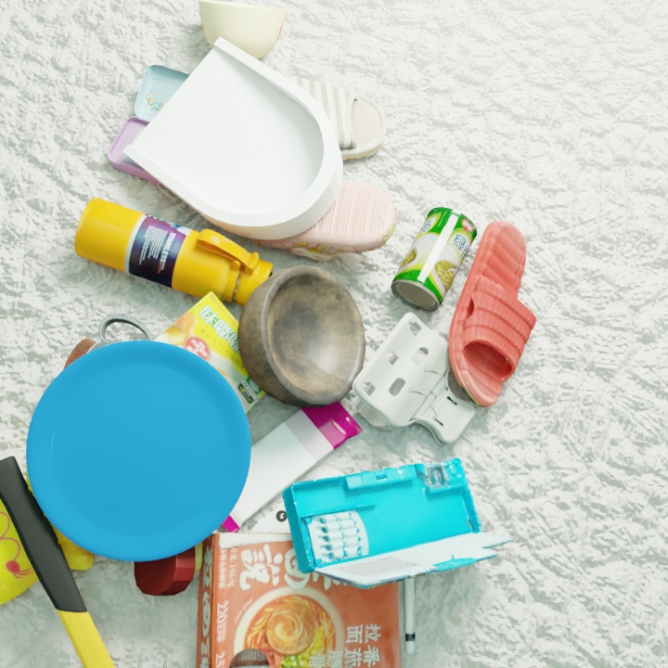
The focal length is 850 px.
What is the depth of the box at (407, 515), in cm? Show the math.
Edge pixels: (302, 572), (506, 538)
Physical span ≈ 21.9 cm
Span in the image = √((506 − 302)² + (572 − 538)²) = 207 px
Depth = focal length × physical span ÷ span in the image = 850 × 21.9 ÷ 207 = 89.9 cm
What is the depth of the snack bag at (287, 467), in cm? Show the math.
Edge pixels: (222, 526), (355, 420)
Physical span ≈ 19.7 cm
Span in the image = √((355 − 222)² + (526 − 420)²) = 170 px
Depth = focal length × physical span ÷ span in the image = 850 × 19.7 ÷ 170 = 98.5 cm
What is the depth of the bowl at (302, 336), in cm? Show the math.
Edge pixels: (302, 265), (302, 407)
Physical span ≈ 16.3 cm
Span in the image = 407 − 265 = 142 px
Depth = focal length × physical span ÷ span in the image = 850 × 16.3 ÷ 142 = 97.6 cm
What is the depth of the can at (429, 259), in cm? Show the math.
Edge pixels: (458, 212), (410, 304)
Physical span ≈ 12.9 cm
Span in the image = √((458 − 410)² + (304 − 212)²) = 104 px
Depth = focal length × physical span ÷ span in the image = 850 × 12.9 ÷ 104 = 105.4 cm
